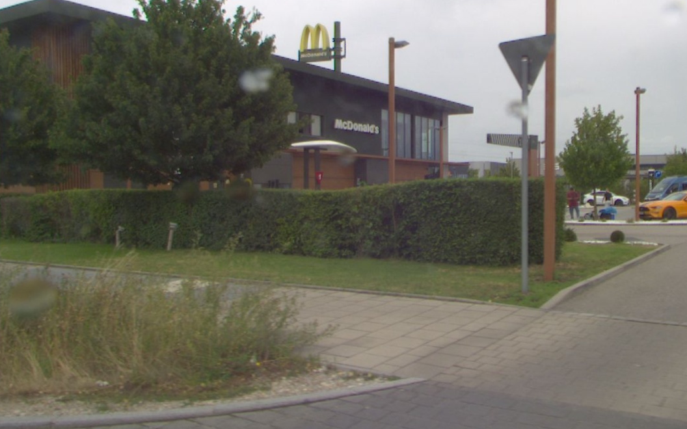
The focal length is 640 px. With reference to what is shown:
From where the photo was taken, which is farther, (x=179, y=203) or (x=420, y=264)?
(x=179, y=203)

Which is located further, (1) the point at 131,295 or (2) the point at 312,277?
(2) the point at 312,277

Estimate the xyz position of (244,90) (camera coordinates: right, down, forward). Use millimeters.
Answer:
(-2358, -2892, 15720)

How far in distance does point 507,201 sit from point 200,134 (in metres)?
7.25

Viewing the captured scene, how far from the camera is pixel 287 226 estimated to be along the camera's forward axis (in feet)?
46.8

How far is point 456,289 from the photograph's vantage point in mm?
8785

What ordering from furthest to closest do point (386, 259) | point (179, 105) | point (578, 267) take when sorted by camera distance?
point (179, 105) > point (386, 259) > point (578, 267)

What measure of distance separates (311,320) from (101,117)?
10011mm

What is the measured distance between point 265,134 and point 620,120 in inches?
736

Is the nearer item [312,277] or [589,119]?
[312,277]

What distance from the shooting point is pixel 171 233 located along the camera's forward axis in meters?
15.8

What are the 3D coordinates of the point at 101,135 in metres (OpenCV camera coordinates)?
(-5.42, -1.72, 15.09)

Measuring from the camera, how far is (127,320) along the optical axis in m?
6.11

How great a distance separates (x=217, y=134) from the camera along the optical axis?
49.1 ft

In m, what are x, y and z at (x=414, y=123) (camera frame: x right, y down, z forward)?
(6.22, -7.59, 54.95)

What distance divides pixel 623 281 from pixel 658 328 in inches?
129

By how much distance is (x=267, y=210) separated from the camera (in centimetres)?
1468

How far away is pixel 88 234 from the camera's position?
18604 mm

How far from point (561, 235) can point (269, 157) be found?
7.62 meters

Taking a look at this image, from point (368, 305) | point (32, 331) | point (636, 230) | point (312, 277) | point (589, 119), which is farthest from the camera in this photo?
point (589, 119)

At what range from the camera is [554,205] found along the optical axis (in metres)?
9.56

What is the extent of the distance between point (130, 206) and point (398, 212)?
7.82 m

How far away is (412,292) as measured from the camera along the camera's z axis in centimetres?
867
